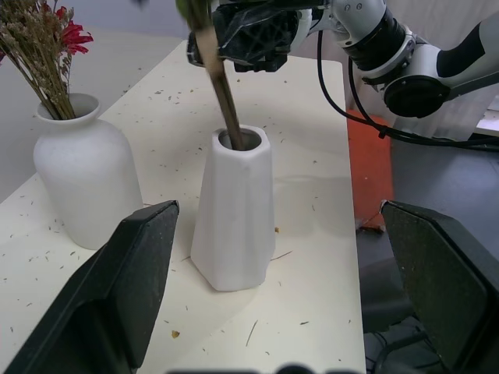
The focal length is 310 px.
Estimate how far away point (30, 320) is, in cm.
24.3
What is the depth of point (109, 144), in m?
0.247
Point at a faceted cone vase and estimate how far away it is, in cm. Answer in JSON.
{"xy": [232, 210], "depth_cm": 21.5}
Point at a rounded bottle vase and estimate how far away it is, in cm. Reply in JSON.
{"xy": [80, 181], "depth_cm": 23.8}
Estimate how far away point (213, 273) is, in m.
0.252
